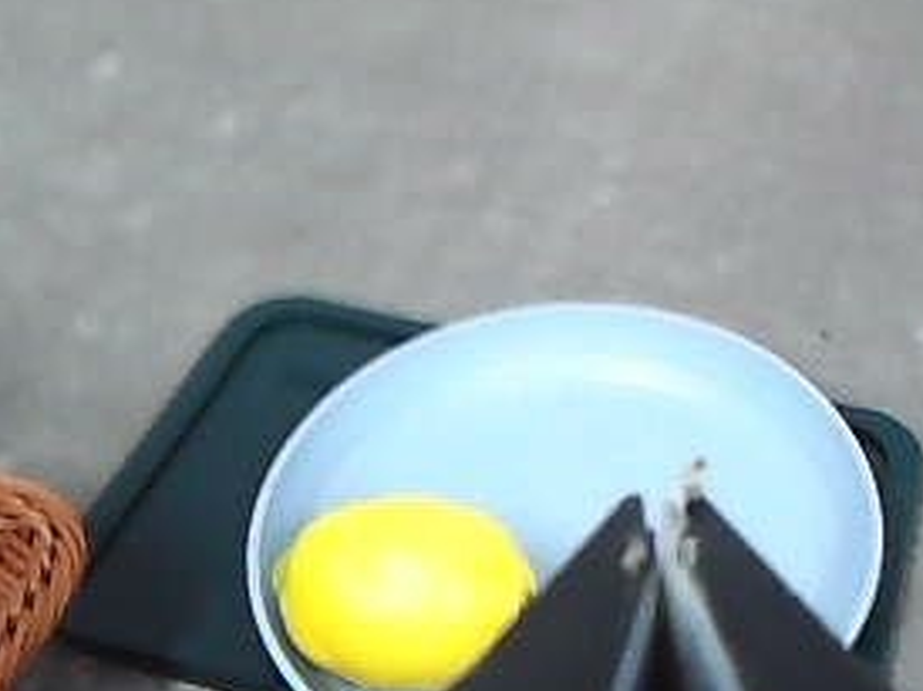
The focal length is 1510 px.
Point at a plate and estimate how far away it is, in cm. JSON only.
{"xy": [544, 412], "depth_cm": 54.4}
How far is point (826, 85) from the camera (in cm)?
72.9
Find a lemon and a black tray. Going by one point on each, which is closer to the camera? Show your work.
Lemon: pixel (402, 584), depth ≈ 42.9 cm
Black tray: pixel (160, 601), depth ≈ 49.2 cm
Depths: 42.9 < 49.2
Closer to the camera: lemon
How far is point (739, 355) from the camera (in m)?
0.54
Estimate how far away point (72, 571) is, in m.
0.44
